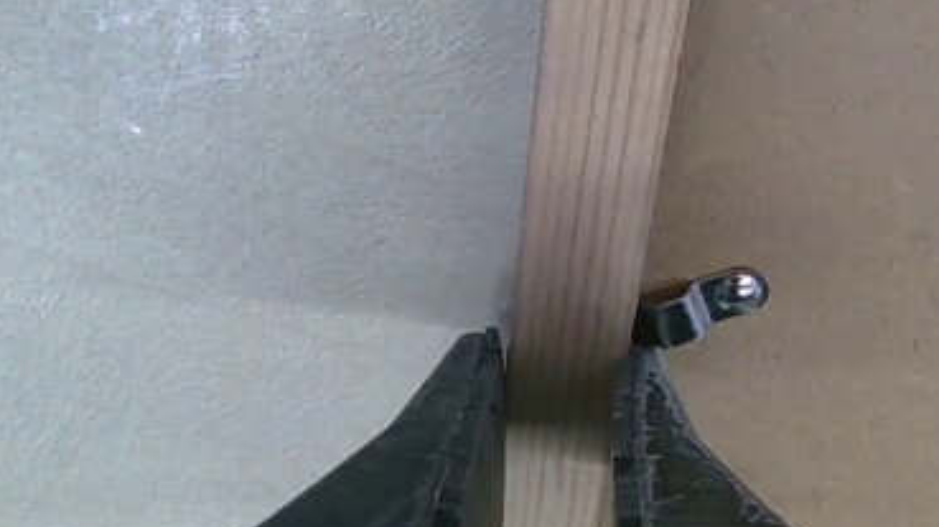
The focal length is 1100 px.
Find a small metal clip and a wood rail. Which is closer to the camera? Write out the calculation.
Small metal clip: at (706, 304), depth ≈ 14.8 cm
Wood rail: at (629, 1), depth ≈ 12.4 cm
Compare the depths: 12.4 < 14.8
Closer: wood rail
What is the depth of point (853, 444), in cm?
16.6
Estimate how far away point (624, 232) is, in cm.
13.6
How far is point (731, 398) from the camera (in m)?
0.161
